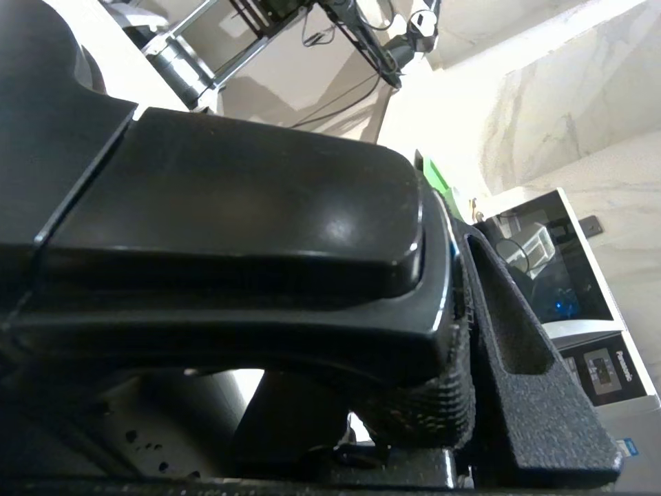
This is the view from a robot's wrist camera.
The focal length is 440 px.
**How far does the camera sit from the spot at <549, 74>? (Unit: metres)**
about 1.367 m

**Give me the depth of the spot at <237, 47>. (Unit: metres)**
about 1.217 m

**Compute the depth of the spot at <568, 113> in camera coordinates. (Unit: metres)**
about 1.420 m

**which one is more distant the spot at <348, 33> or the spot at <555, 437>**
the spot at <348, 33>

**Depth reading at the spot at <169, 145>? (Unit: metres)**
about 0.070 m

